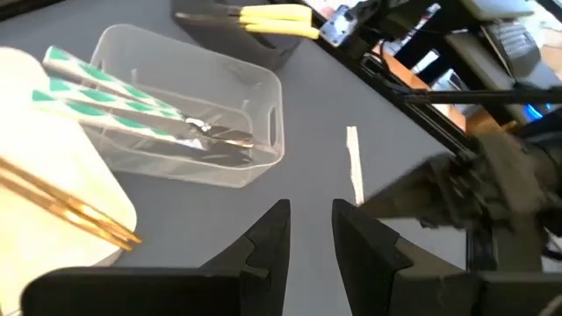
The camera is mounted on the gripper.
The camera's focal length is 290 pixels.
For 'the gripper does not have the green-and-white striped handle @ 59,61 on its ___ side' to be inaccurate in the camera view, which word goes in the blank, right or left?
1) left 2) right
1) left
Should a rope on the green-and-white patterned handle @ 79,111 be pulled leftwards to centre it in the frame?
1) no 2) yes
1) no
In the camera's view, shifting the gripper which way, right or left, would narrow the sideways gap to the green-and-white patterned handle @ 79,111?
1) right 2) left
2) left
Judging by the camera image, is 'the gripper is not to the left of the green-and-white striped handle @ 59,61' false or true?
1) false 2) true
2) true
